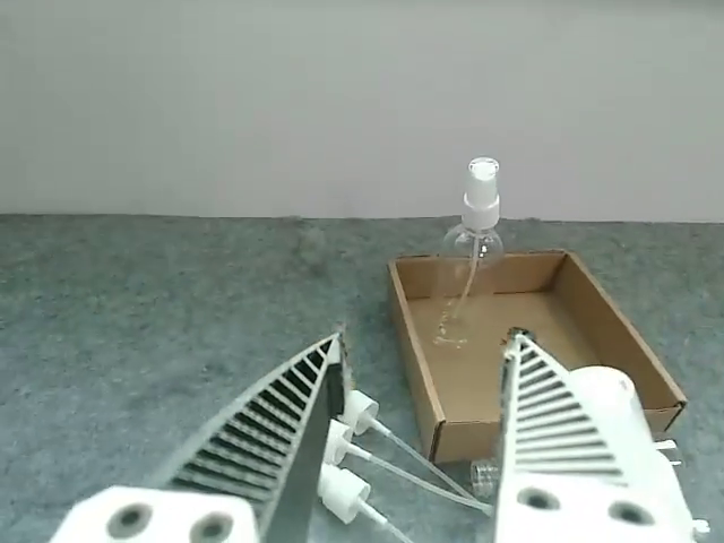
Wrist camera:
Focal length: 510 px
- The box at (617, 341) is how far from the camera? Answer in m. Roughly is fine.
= 0.36
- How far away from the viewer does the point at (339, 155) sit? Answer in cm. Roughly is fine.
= 47
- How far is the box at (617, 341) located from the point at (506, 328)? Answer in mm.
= 77
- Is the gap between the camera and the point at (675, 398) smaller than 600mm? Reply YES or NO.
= YES
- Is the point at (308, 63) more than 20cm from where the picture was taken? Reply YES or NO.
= YES
